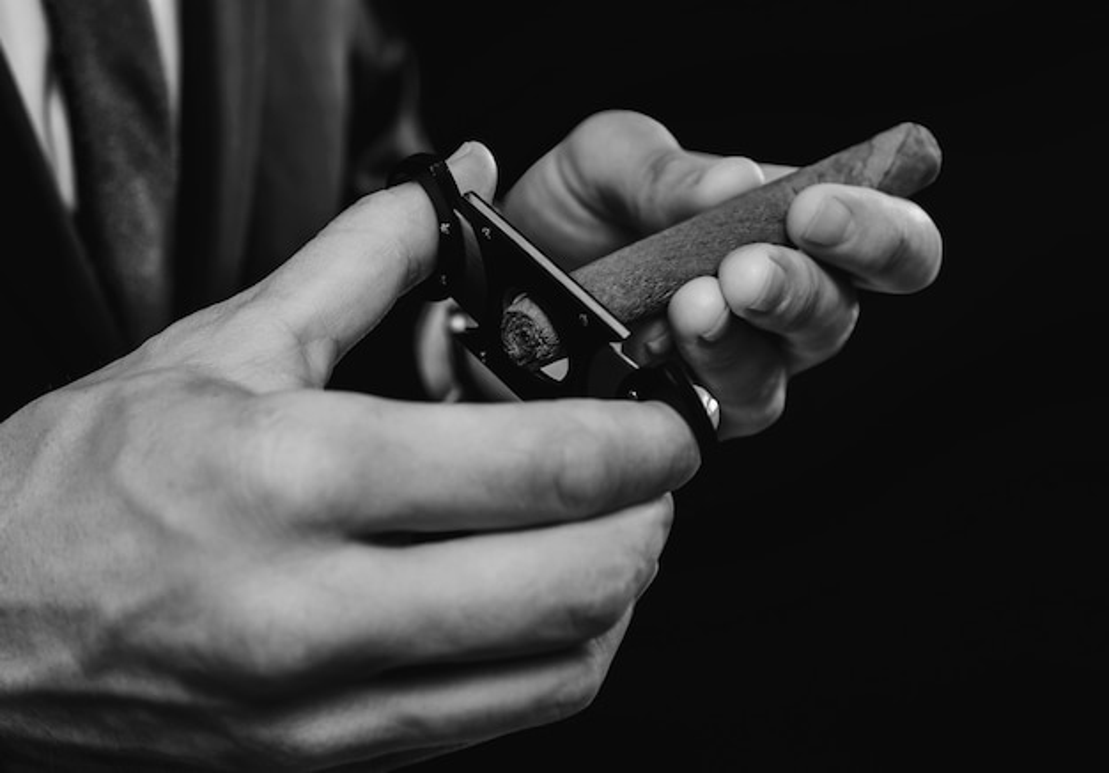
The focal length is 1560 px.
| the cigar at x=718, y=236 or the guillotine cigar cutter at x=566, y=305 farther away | the cigar |
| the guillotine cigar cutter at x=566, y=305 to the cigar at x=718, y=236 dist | 62 mm |
